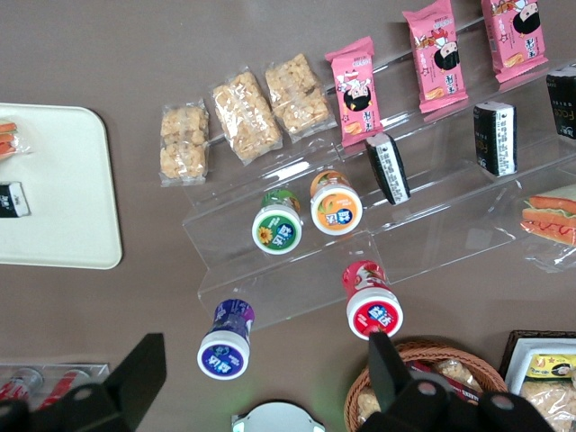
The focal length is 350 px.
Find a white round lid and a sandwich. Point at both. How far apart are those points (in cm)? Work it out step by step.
White round lid: pixel (279, 238), depth ≈ 38.5 cm
Sandwich: pixel (549, 218), depth ≈ 35.9 cm
Difference in the image plane ≈ 28.4 cm
Depth difference = 38.5 - 35.9 = 2.6 cm
Straight-line distance = √(difference in the image plane² + depth difference²) = √(28.4² + 2.6²) = 28.5 cm
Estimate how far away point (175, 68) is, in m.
0.48
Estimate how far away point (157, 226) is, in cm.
57.0
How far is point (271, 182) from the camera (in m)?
0.53
